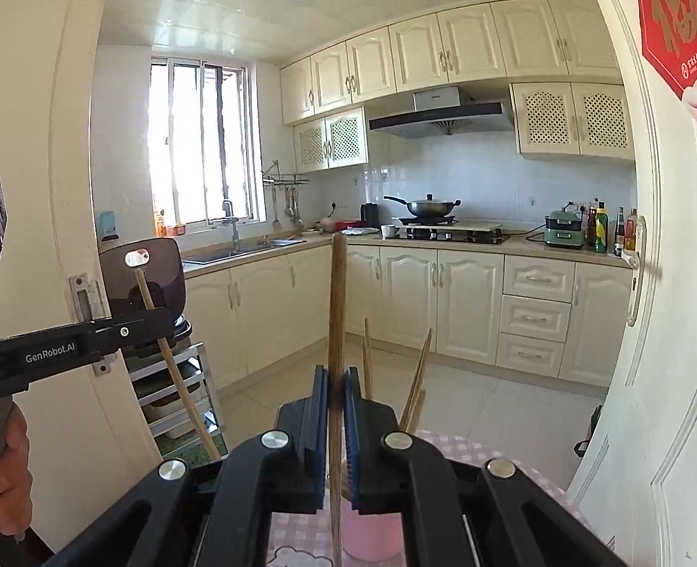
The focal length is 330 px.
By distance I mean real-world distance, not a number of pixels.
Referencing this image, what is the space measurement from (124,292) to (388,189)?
2.169 meters

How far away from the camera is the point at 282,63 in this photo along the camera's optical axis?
237.1 cm

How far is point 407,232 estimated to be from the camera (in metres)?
2.149

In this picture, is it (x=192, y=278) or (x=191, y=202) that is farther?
(x=191, y=202)

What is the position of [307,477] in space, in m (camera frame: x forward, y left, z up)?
(0.068, 0.009, -0.045)

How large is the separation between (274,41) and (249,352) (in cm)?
221.4

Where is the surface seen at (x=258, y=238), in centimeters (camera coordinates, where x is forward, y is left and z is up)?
(244.8, 68.5, 34.8)

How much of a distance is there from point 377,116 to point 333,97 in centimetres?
36.1

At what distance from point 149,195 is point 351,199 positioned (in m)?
1.646

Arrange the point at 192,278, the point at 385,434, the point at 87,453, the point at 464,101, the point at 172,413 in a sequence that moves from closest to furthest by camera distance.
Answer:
1. the point at 385,434
2. the point at 87,453
3. the point at 172,413
4. the point at 192,278
5. the point at 464,101

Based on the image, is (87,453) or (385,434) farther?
(87,453)

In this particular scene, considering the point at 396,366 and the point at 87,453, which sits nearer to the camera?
the point at 87,453

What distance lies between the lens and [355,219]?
2799mm

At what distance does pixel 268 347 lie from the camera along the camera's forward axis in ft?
6.464

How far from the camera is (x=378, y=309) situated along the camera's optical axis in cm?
223.1

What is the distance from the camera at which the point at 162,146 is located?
187.0 cm

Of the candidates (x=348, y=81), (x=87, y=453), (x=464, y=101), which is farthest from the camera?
(x=348, y=81)

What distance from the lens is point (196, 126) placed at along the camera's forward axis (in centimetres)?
205.4

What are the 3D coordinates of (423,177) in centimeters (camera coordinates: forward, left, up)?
(234.3, -56.0, 78.4)

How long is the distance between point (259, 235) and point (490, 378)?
192.0 centimetres

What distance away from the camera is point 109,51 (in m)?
1.294

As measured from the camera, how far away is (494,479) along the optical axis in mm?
61

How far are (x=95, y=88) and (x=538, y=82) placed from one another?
262.9 centimetres
